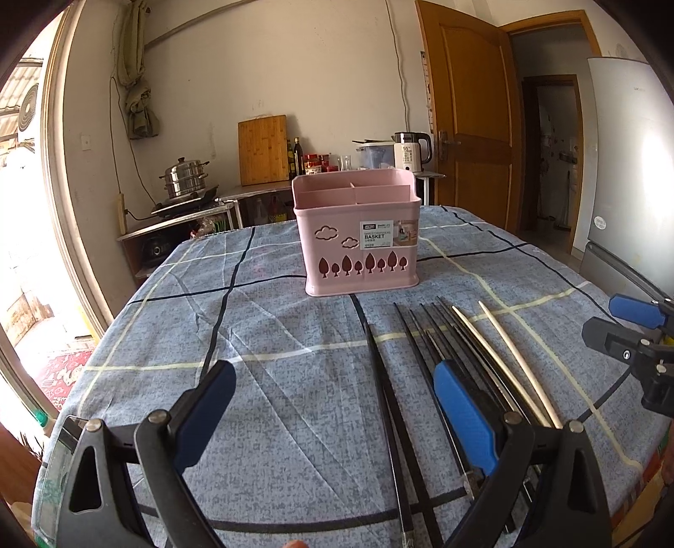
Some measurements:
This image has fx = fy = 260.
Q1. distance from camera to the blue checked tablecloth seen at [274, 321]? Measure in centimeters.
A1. 27.8 centimeters

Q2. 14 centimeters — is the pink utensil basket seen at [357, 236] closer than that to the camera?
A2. nope

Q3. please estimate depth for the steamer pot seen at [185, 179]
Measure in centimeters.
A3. 115.7 centimeters

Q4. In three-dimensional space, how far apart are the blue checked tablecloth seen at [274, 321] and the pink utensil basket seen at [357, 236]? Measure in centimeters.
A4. 13.3 centimeters

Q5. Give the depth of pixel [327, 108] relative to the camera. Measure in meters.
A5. 1.374 meters

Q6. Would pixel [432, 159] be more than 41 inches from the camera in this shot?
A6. yep

